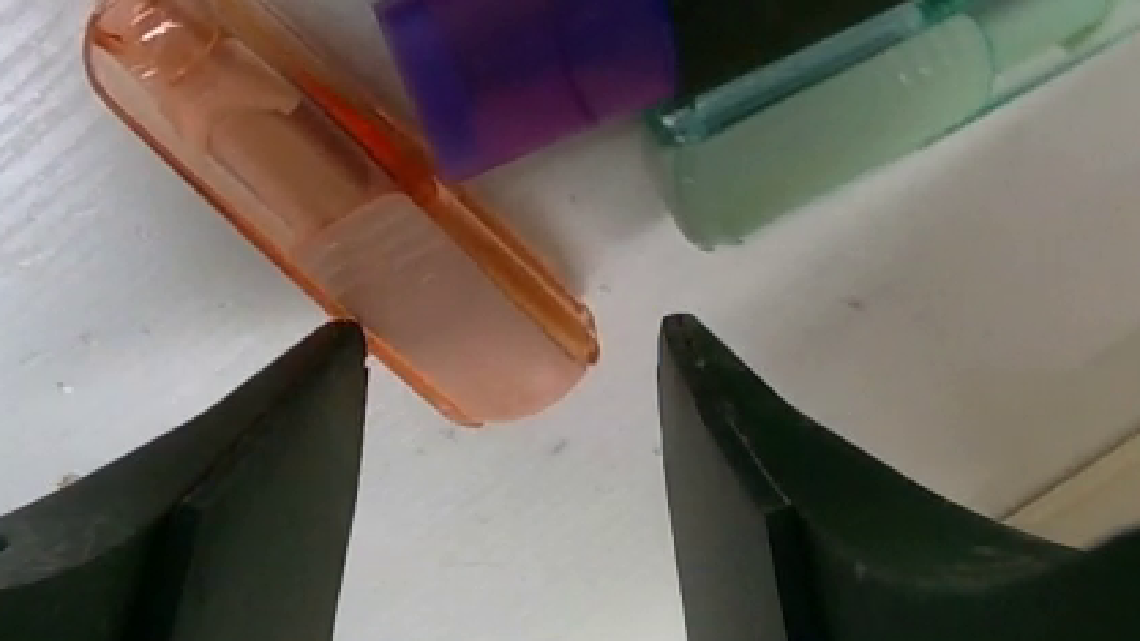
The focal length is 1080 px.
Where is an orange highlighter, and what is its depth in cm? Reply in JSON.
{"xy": [200, 66], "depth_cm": 12.3}
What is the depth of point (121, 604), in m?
0.07
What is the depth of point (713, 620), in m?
0.10
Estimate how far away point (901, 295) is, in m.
0.19
